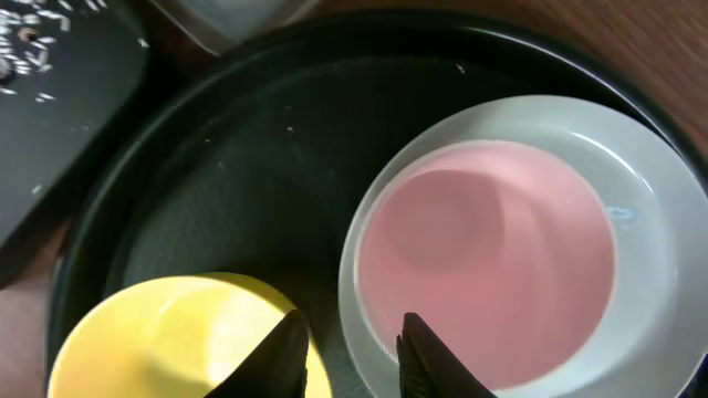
Question: Suppose someone pokes the round tray seen at (229, 191) so it slides right in the picture; does it go toward the centre or away from the centre of the frame? Answer in JSON.
Answer: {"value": "toward the centre"}

Question: If this photo were flipped horizontally, which side would the yellow bowl seen at (158, 344) be on, left or right? Answer in JSON.
Answer: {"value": "right"}

